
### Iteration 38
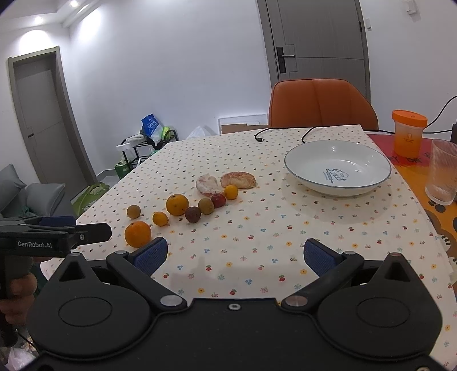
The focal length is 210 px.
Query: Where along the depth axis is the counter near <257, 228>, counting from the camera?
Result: 30.1 cm
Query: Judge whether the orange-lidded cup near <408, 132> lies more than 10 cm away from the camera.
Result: yes
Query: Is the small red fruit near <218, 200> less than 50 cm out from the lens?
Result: yes

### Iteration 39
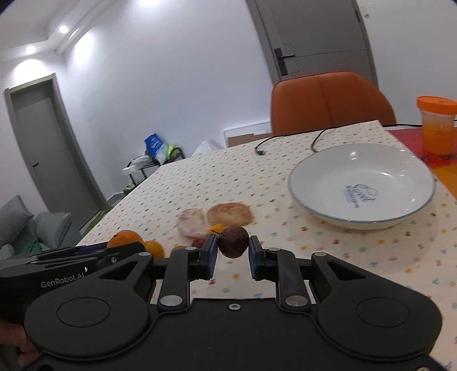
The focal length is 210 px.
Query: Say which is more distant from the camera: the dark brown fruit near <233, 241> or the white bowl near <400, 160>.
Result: the white bowl
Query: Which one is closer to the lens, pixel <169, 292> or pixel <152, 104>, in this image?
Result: pixel <169, 292>
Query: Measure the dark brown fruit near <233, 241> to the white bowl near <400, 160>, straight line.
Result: 29.2 cm
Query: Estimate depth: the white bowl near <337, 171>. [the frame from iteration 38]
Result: 38.8 cm
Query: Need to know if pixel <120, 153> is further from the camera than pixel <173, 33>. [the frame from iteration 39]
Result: yes

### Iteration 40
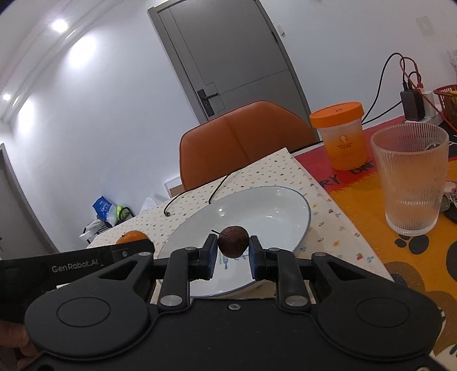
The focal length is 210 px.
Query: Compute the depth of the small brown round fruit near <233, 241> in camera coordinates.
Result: 13.7 cm
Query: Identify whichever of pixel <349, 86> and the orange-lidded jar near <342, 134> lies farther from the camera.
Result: pixel <349, 86>
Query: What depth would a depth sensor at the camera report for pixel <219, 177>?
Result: 68.0 cm

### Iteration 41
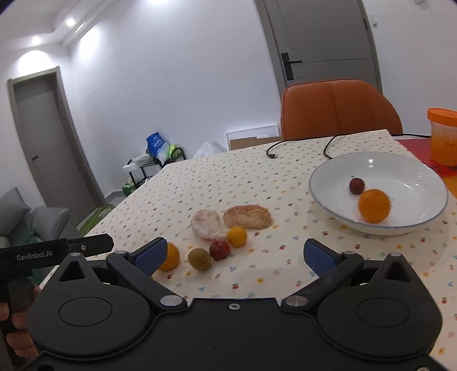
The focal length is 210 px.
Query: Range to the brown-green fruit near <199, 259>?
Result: 22.9 cm

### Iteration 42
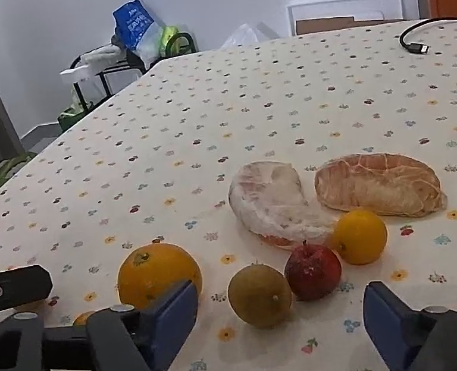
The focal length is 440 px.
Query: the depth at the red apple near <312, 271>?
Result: 18.5 cm
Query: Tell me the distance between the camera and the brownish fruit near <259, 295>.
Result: 17.6 cm
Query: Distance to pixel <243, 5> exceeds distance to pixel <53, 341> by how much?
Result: 169.9 cm
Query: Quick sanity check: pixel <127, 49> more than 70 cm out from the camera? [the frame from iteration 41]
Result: yes
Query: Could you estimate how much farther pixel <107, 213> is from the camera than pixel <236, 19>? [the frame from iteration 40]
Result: 41.6 cm

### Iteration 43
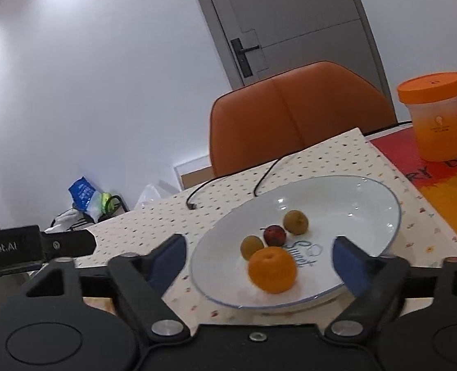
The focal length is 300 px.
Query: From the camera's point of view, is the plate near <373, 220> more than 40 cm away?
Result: no
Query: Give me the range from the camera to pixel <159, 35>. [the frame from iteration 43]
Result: 165.2 cm
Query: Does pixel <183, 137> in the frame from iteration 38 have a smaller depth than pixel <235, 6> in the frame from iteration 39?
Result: no
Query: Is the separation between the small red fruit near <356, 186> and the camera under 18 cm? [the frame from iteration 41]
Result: no
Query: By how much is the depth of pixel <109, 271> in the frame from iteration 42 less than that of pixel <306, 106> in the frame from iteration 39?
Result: 39.1 cm
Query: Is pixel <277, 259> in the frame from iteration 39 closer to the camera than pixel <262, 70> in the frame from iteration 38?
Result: yes
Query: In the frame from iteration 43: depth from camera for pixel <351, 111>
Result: 70.8 cm
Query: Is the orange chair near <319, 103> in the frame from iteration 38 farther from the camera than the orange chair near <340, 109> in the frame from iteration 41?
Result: yes
